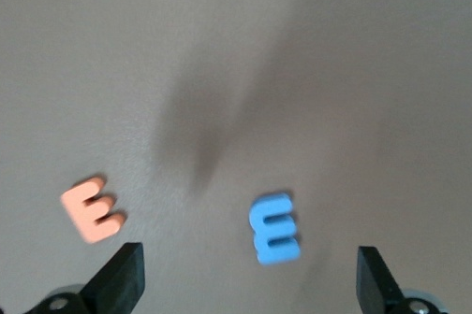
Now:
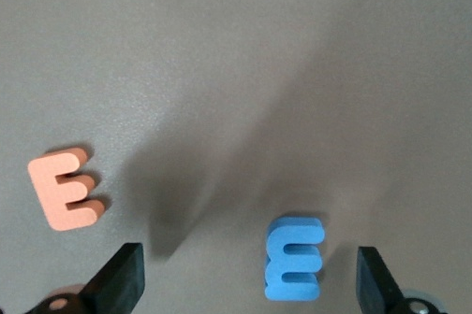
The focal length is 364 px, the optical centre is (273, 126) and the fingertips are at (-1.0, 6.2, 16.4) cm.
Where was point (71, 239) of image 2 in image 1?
[104, 248]
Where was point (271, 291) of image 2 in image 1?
[262, 257]
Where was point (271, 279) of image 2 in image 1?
[260, 248]
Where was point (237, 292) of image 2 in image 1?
[238, 264]
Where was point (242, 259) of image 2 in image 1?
[235, 237]
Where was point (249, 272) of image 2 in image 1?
[243, 246]
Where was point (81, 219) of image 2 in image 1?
[107, 230]
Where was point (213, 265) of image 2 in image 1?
[213, 248]
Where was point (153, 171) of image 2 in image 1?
[153, 184]
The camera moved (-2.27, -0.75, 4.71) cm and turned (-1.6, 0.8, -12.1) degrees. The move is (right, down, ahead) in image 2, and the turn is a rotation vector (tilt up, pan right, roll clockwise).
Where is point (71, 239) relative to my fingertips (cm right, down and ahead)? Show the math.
Same point in image 1: (104, 248)
Lens distortion: small
With the camera's turn undone = (104, 248) rotated by (1.6, -0.8, 12.1) degrees = (78, 199)
Disparity in y = 199 - 239 = -40 px
Pixels from centre = 199 - 126 = 73 px
Depth = (focal length * move down - pixels from centre * move ahead) / disparity = (364 * (-0.75) - 73 * 4.71) / (-40) = (-273 - 343.83) / (-40) = -616.83 / (-40) = 15.4 cm
Right of the camera = (x - centre x) * depth / focal length = (71 - 273) * 15.4 / 364 = -8.5 cm
Down from the camera = (y - centre y) * depth / focal length = (239 - 126) * 15.4 / 364 = 4.8 cm
From the fingertips = (right, down, depth) - fingertips = (-8.5, 4.8, 15.4) - (-1.0, 6.2, 16.4) = (-7.5, -1.4, -1.0) cm
Between the fingers? no
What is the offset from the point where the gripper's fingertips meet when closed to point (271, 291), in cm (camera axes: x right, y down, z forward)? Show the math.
Same point in image 1: (262, 257)
Lens distortion: small
With the camera's turn undone = (262, 257) rotated by (1.6, -0.8, 12.1) degrees = (231, 240)
Disparity in y = 240 - 291 = -51 px
Pixels from centre = 240 - 126 = 114 px
Depth = (focal length * move down - pixels from centre * move ahead) / disparity = (364 * (-0.75) - 114 * 4.71) / (-51) = (-273 - 536.94) / (-51) = -809.94 / (-51) = 15.9 cm
Right of the camera = (x - centre x) * depth / focal length = (271 - 273) * 15.9 / 364 = -0.1 cm
Down from the camera = (y - centre y) * depth / focal length = (291 - 126) * 15.9 / 364 = 7.2 cm
From the fingertips = (right, down, depth) - fingertips = (-0.1, 7.2, 15.9) - (-1.0, 6.2, 16.4) = (0.9, 1.0, -0.5) cm
Between the fingers? maybe
